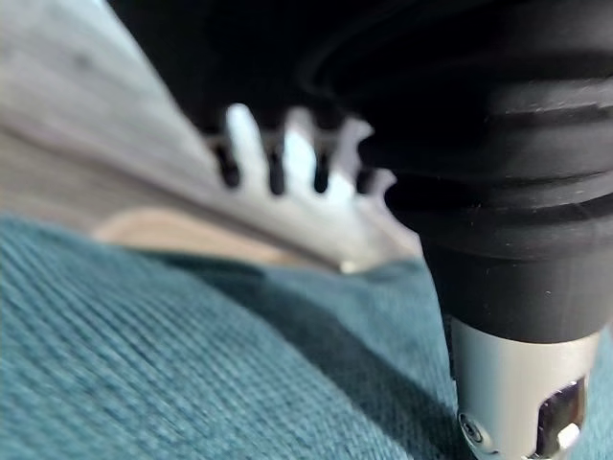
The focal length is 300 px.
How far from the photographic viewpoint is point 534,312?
7.4cm

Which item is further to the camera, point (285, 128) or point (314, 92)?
point (285, 128)

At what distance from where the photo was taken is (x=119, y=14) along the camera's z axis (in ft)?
0.229

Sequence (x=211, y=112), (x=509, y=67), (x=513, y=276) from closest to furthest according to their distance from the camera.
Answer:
(x=509, y=67) < (x=513, y=276) < (x=211, y=112)

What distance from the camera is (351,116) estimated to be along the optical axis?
9.4cm

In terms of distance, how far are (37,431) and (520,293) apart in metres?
0.120

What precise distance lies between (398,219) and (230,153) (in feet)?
0.344

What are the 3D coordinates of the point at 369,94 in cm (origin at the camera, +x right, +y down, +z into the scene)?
(1.3, -3.5, 6.9)

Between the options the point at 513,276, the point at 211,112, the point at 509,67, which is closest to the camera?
the point at 509,67

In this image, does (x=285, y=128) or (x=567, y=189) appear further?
(x=285, y=128)

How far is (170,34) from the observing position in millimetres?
75

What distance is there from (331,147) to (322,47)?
9.0 cm

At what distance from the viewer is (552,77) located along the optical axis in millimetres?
51

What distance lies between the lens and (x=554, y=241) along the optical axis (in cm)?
6.6

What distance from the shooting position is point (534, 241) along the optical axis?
0.217 feet

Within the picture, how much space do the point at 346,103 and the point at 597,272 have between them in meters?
0.075

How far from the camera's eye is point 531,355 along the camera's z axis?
81 millimetres

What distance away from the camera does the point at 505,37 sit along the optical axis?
4.8cm

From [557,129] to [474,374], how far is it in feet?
0.244

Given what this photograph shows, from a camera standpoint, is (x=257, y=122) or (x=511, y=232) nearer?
(x=511, y=232)

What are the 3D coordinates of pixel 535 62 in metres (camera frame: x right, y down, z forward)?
(0.037, -0.031, 0.050)

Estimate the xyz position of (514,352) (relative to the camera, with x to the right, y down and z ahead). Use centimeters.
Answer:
(5.5, 2.9, 8.2)
